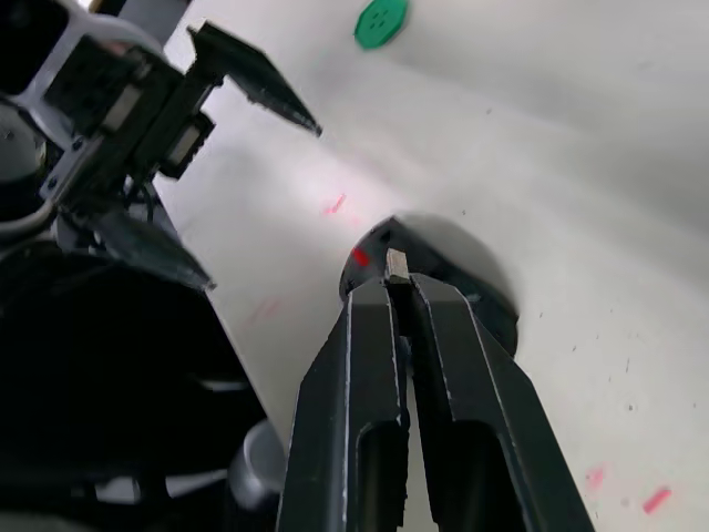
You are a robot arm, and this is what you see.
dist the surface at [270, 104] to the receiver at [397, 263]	11.4 cm
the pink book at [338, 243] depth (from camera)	pink book not visible
